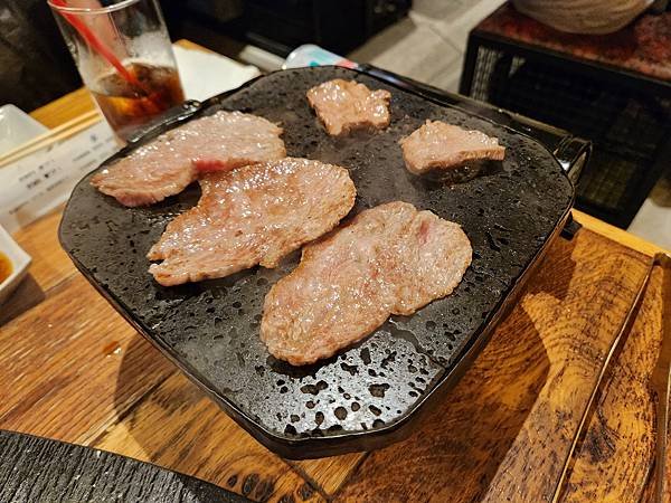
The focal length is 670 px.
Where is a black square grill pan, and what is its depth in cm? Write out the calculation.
Pixel: (381, 358)
Opposite edges: (126, 318), (565, 219)
Span in pixels = √((565 − 126)² + (318 − 219)²) = 450 px
Actual span ≈ 21.0 cm
Depth = focal length × actual span / span in pixels = 670 × 21.0 / 450 = 31.3 cm
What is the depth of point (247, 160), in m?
0.368
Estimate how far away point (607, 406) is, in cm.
36.1
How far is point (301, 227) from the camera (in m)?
0.334
